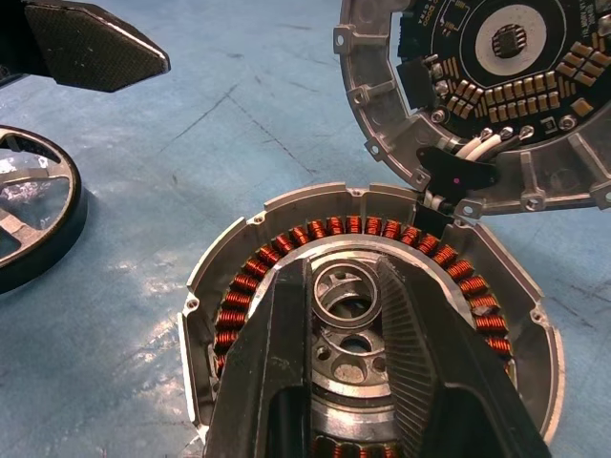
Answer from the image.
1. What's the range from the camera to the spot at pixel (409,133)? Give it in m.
About 0.119 m.
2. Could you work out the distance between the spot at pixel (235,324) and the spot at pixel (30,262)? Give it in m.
It's about 0.096 m.
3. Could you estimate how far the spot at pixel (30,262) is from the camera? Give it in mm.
145 mm, roughly.
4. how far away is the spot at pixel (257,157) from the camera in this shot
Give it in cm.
That's 19.6 cm.
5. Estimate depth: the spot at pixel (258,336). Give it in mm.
Roughly 70 mm from the viewpoint.
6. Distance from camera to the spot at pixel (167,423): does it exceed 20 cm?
No
